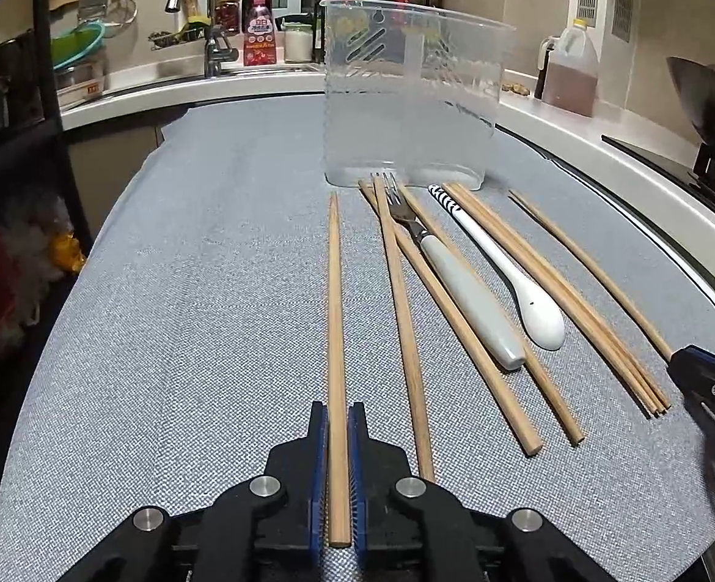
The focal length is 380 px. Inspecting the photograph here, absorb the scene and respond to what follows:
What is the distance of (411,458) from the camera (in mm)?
116

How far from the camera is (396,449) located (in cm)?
9.4

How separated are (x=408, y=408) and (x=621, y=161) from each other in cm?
37.4

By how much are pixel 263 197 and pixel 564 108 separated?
0.81m

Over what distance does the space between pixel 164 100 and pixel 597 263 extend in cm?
75.3

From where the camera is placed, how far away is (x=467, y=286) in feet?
0.59

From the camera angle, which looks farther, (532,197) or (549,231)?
(532,197)

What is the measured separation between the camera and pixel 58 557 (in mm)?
66

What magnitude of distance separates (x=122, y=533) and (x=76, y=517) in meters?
0.06

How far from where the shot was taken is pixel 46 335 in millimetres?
545

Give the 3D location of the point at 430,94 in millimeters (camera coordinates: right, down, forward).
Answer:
(58, -154, 263)

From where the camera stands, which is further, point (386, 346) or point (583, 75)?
point (583, 75)

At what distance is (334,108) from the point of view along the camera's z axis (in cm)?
26.2

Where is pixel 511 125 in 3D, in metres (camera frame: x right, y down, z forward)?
(0.234, -0.253, 0.497)

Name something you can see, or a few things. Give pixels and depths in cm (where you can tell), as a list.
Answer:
- pale handle (452, 283): 18.7 cm
- oil jug (573, 67): 65.0 cm
- desk (192, 301): 17.2 cm
- faucet (211, 31): 84.4 cm
- red pouch (257, 34): 95.0 cm
- clear plastic container (409, 92)

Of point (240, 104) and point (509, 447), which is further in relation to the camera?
point (240, 104)

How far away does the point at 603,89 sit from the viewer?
730 mm

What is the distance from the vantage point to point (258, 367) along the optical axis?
0.470ft
